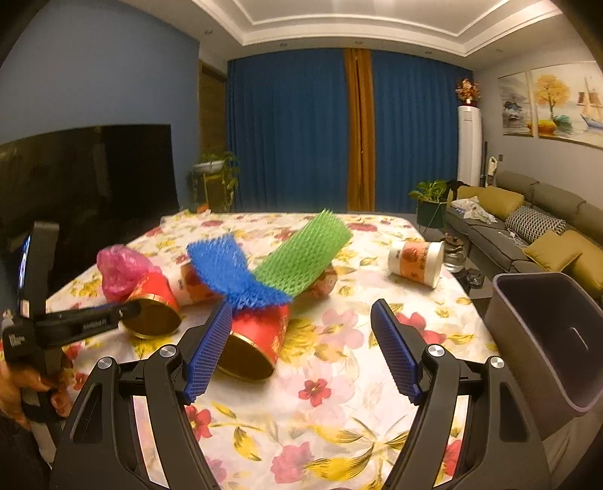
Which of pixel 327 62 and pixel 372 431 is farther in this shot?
pixel 327 62

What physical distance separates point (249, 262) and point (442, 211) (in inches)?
44.15

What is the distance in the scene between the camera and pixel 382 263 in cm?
40.2

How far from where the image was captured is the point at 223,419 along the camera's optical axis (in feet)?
0.494

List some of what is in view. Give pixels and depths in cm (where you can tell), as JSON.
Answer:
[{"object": "desk", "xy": [339, 377], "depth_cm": 19.4}, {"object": "bin", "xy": [547, 339]}]

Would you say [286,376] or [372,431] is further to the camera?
[286,376]

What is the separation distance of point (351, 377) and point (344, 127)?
120.50 inches

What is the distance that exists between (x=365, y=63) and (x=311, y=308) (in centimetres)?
335.0

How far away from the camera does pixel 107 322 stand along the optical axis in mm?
143

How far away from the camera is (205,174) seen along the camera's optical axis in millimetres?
1974

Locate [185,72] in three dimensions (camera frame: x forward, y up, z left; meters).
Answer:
(1.662, 1.782, 1.171)

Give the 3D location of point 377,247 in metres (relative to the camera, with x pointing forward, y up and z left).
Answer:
(0.464, -0.001, -0.161)

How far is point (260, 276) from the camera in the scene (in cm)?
26.3

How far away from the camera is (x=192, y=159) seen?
2109 millimetres

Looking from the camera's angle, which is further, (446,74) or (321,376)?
(446,74)

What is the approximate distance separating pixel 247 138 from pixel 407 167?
219.9cm

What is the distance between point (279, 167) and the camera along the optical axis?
299.1cm

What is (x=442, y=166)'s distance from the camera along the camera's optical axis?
265.3 cm
